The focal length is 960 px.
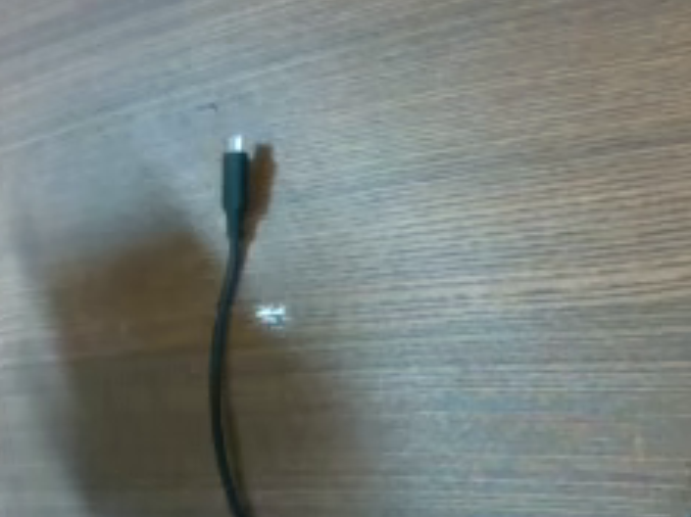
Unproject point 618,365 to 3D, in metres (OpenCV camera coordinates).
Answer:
(0.089, 0.035, 0.302)

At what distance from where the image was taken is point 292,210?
38.5 centimetres

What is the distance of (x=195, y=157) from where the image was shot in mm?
417

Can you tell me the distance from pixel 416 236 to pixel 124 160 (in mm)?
153

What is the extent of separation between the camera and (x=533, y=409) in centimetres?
31.5

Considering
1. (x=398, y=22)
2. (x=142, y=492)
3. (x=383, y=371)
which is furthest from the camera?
(x=142, y=492)

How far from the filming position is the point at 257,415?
1.233ft

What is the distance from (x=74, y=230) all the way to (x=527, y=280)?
0.726ft

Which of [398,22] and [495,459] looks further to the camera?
[398,22]

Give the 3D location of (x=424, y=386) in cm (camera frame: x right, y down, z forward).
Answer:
(2.9, 4.6, 33.9)

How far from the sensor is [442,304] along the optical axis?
0.341 meters

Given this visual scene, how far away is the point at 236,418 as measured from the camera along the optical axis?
381 mm

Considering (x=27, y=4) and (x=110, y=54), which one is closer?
(x=110, y=54)

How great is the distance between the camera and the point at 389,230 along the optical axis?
0.358 metres

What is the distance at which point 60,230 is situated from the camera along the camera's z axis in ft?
1.486

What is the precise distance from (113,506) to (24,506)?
0.053m

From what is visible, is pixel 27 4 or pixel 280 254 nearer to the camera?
pixel 280 254

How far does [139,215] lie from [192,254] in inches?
1.43

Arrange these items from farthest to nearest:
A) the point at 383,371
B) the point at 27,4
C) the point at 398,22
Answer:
the point at 27,4, the point at 398,22, the point at 383,371

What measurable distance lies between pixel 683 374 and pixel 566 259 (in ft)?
0.184

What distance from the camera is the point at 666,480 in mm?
287

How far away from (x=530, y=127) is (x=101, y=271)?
0.671ft

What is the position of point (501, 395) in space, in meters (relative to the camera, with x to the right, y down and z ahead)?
(0.054, 0.047, 0.322)
